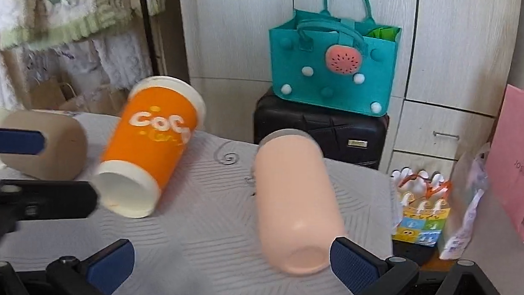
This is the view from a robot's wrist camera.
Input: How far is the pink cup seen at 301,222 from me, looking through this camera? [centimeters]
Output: That's 19.3 centimeters.
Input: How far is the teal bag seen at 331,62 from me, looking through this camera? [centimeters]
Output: That's 61.8 centimeters.
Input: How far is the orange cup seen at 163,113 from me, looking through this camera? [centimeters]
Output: That's 28.6 centimeters.
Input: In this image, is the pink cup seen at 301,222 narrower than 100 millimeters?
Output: Yep
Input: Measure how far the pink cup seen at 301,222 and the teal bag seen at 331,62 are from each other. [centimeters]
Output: Estimated: 52.9 centimeters.
